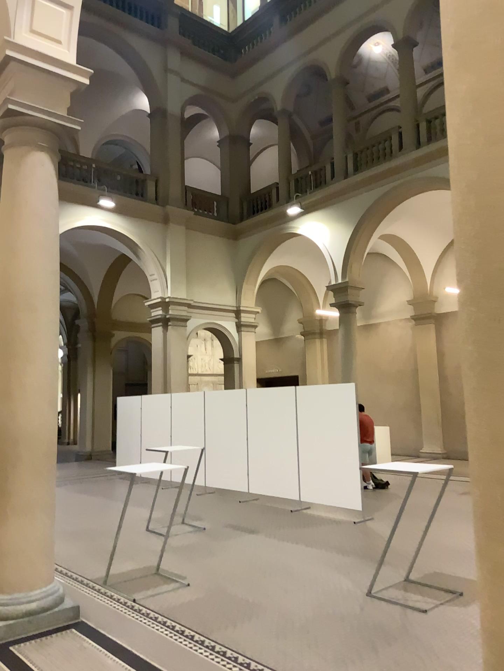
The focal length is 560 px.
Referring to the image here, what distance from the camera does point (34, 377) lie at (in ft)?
15.0

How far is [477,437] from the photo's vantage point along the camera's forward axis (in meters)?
1.46

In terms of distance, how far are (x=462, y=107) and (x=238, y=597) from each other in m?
4.29

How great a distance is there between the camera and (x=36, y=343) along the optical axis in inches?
182

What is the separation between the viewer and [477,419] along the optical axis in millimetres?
1457

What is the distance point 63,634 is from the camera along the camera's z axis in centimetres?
407

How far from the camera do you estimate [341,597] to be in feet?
15.4

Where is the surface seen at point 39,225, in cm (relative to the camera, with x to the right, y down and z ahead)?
(-182, -89, 481)

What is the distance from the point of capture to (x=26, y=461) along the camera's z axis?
175 inches

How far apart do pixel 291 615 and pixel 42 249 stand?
363 centimetres

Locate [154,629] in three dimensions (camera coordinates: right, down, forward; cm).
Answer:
(-71, 221, 410)

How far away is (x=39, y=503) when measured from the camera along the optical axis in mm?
4504

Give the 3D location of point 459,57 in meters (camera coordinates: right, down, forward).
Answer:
(0.60, -0.77, 1.60)

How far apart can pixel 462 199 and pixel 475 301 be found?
307 millimetres

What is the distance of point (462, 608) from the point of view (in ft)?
14.5
